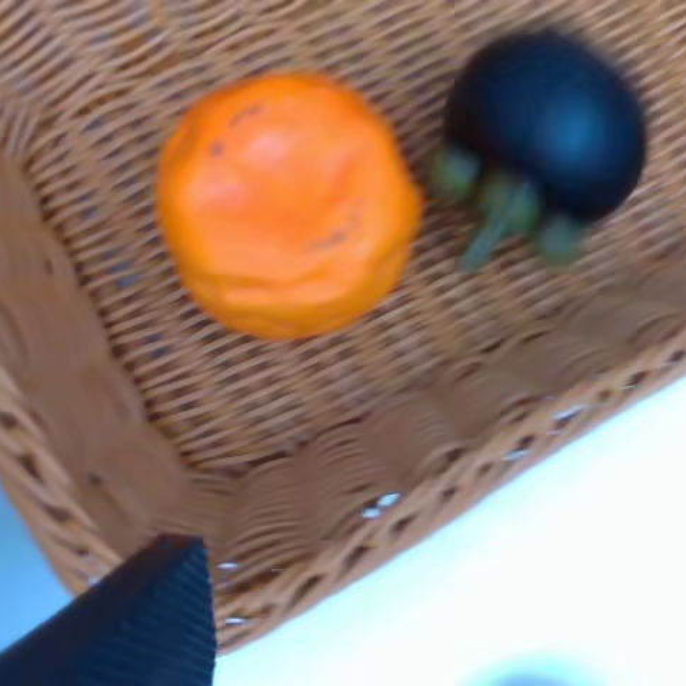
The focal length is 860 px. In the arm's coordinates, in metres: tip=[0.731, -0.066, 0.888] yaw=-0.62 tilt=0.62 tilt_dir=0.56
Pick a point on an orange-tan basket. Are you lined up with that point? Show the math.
Orange-tan basket: pixel (316, 453)
Spot straight below the gripper: (365, 528)
Error right in the picture ≈ -0.008 m
Error up in the picture ≈ 0.021 m
Picture right, in the arm's axes = (cos(yaw), sin(yaw)) = (cos(-0.62), sin(-0.62)) = (0.814, -0.581)
Picture up, in the arm's axes = (-sin(yaw), cos(yaw)) = (0.581, 0.814)
Move = error right × picture right + error up × picture up = -0.008 × (0.814, -0.581) + 0.021 × (0.581, 0.814) = (0.006, 0.022) m
Target = tip + move = (0.731, -0.066) + (0.006, 0.022) = (0.737, -0.044) m
Length of the move = √(0.006² + 0.022²) = 0.023 m
Lined up (within 0.02 m)? 0.023 ≥ 0.02, so no
